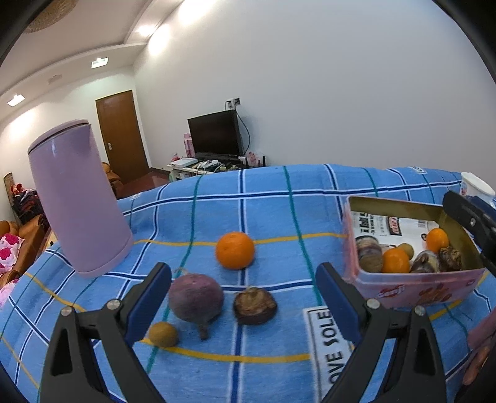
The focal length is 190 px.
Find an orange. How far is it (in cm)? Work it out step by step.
Position in the image: (235, 250)
Edges: (214, 250), (254, 250)
Size in pixels = 254 - 214 = 40 px
True size: about 4.7 cm
Distance from the camera = focal length * true size / size in pixels = 190 * 4.7 / 40 = 22.3 cm
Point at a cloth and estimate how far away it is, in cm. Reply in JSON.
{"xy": [263, 205], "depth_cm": 29.0}
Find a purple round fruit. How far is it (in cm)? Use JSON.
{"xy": [196, 299], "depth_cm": 14.1}
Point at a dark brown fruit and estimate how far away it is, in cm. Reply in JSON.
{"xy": [255, 306], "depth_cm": 15.1}
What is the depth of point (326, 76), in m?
0.947
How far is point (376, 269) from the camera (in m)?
0.157
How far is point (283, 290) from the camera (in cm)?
18.2
